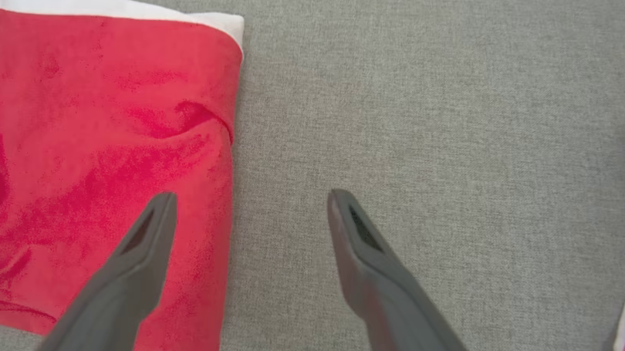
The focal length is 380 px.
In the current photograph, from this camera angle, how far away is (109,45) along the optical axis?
0.603 feet

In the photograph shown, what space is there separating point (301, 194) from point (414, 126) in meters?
0.07

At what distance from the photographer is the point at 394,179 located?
0.673 feet

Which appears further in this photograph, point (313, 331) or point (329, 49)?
point (329, 49)

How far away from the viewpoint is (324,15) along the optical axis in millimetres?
246

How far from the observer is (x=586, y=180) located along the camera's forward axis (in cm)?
20.8

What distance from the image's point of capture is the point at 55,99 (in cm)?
17.4

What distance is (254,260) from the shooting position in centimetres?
19.0

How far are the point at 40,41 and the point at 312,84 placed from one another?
0.15 meters

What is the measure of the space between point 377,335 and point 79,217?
0.484ft

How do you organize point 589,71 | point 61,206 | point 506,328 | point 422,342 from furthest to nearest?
point 589,71, point 506,328, point 61,206, point 422,342

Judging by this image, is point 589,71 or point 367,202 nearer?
point 367,202

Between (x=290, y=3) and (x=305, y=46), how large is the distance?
0.125ft

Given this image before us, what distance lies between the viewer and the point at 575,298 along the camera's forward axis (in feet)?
0.62

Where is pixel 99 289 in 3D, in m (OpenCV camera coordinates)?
(-0.042, 0.022, 0.069)

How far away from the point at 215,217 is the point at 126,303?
0.321 ft

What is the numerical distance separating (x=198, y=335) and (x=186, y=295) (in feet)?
0.06

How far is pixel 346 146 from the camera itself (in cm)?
21.1

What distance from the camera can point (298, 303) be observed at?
0.18 m

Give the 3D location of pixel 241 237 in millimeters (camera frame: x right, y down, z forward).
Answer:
(-37, 32, 193)

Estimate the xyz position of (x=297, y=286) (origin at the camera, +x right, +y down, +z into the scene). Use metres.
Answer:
(-0.008, 0.055, 0.186)

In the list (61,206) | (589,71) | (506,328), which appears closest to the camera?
(61,206)

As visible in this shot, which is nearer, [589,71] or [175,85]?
[175,85]
